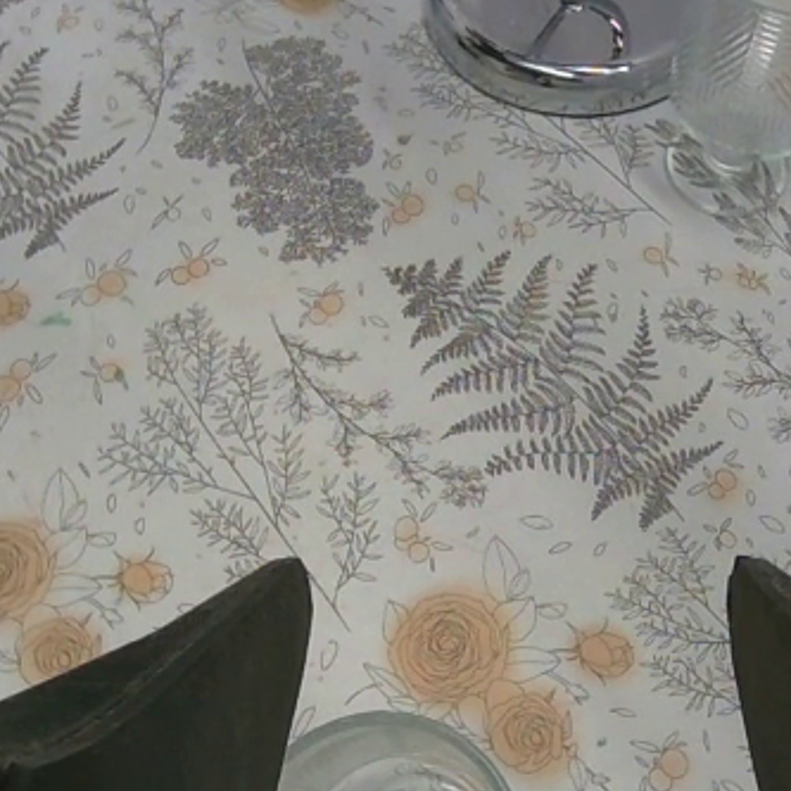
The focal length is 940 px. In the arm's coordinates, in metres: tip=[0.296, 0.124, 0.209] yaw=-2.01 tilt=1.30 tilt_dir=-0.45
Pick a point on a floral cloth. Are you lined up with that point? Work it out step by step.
Floral cloth: pixel (169, 286)
Spot straight below the gripper: (507, 745)
Error right in the image ≈ -0.144 m
Error up in the image ≈ 0.185 m
Image right, in the arm's axes = (cos(yaw), sin(yaw)) = (cos(-2.01), sin(-2.01)) = (-0.425, -0.905)
Image up, in the arm's axes = (-sin(yaw), cos(yaw)) = (0.905, -0.425)
Move = error right × image right + error up × image up = -0.144 × (-0.425, -0.905) + 0.185 × (0.905, -0.425) = (0.229, 0.052) m
New position = tip + move = (0.296, 0.124) + (0.229, 0.052) = (0.525, 0.176) m
Distance to move = √(0.229² + 0.052²) = 0.235 m
Lined up (within 0.02 m)? 0.235 ≥ 0.02, so no
